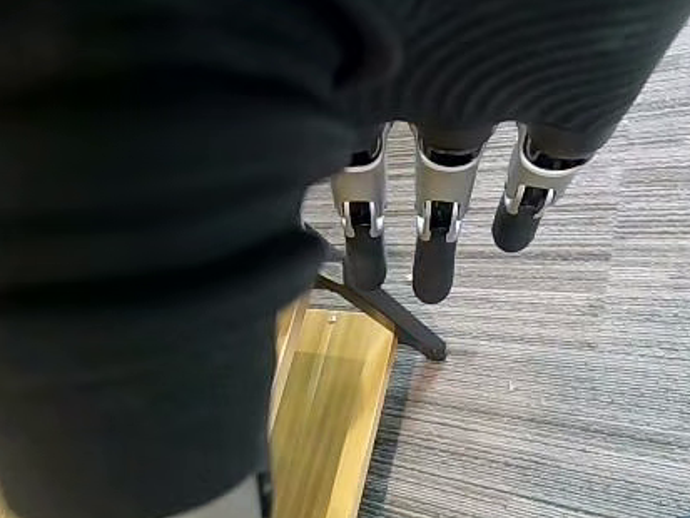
Input: Can you tell how far point <50, 284> is from the camera in inches? Number only.
Output: 1.9
Input: Can you tell how far point <29, 176> is from the camera in inches? Number only.
Output: 1.7
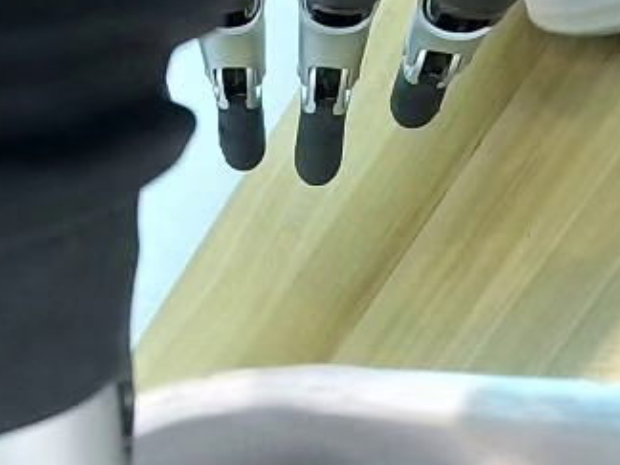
Input: Can you tell how far point <284, 397> is from the camera in inches? Number only.
Output: 5.1
Input: Can you tell how far point <119, 280> is from the camera in inches? Number only.
Output: 2.5
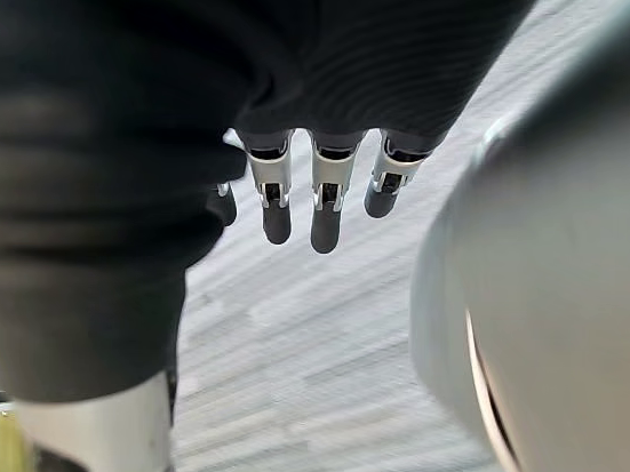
Input: Can you tell how far point <509, 334> is from the camera in inches? Number only.
Output: 5.5
Input: Can you tell how far point <339, 453> is from the camera in inches? Number only.
Output: 24.7
